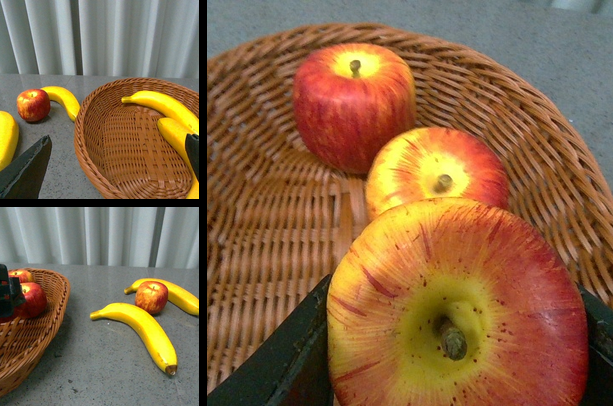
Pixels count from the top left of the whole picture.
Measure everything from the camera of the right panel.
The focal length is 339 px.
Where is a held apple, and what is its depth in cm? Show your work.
Position in the image: (458, 308)
Opposite edges: (327, 301), (581, 301)
Span in the image = 581 − 327 = 254 px
Actual span ≈ 5.6 cm
Depth = focal length × actual span / span in the image = 339 × 5.6 / 254 = 7.5 cm
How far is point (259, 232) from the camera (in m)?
0.195
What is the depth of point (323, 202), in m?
0.208
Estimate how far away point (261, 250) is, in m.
0.191
